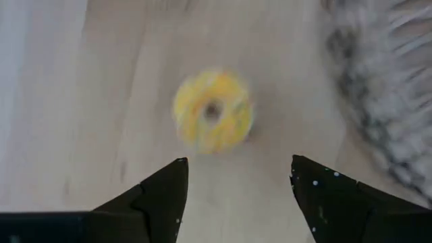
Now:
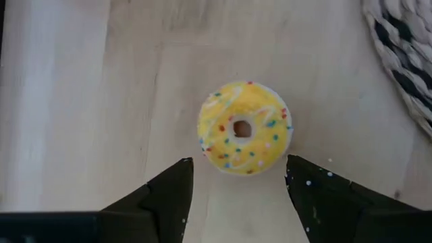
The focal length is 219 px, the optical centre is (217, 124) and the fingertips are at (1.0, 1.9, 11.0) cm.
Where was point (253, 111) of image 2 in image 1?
[223, 99]
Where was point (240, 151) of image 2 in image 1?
[209, 132]
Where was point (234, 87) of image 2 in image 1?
[207, 76]
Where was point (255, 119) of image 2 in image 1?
[224, 106]
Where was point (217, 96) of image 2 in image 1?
[192, 81]
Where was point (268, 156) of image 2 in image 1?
[232, 138]
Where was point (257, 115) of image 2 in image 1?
[226, 103]
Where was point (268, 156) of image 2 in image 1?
[232, 137]
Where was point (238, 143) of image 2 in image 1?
[208, 125]
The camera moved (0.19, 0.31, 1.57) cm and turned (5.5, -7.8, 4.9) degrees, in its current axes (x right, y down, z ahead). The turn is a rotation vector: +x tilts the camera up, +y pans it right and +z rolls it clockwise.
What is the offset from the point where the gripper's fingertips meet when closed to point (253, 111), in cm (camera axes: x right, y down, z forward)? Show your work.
Match in image 1: (223, 99)
Lens distortion: small
With the camera's turn undone = (223, 99) rotated by (-5.5, 7.8, -4.9) degrees = (252, 118)
Shift in y = 118 - 111 = 7 px, too small to triangulate
Estimated depth ~ 10.6 cm
Right of the camera = (x - centre x) * depth / focal length = (253 - 217) * 10.6 / 219 = 1.7 cm
Down from the camera = (y - centre y) * depth / focal length = (111 - 124) * 10.6 / 219 = -0.6 cm
Offset = (right, down, depth) - fingertips = (1.7, -0.6, 10.6) - (1.0, 1.9, 11.0) = (0.7, -2.5, -0.4) cm
Between the fingers? no
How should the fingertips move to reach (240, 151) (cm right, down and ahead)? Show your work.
Match in image 1: (209, 132)
Lens distortion: small
With the camera's turn undone = (209, 132) rotated by (-5.5, 7.8, -4.9) degrees = (241, 153)
Shift in y = 153 - 151 = 2 px, too small to triangulate
Estimated depth ~ 10.6 cm
Right of the camera = (x - centre x) * depth / focal length = (240 - 217) * 10.6 / 219 = 1.1 cm
Down from the camera = (y - centre y) * depth / focal length = (151 - 124) * 10.6 / 219 = 1.3 cm
Offset = (right, down, depth) - fingertips = (1.1, 1.3, 10.6) - (1.0, 1.9, 11.0) = (0.1, -0.6, -0.4) cm
Between the fingers? yes
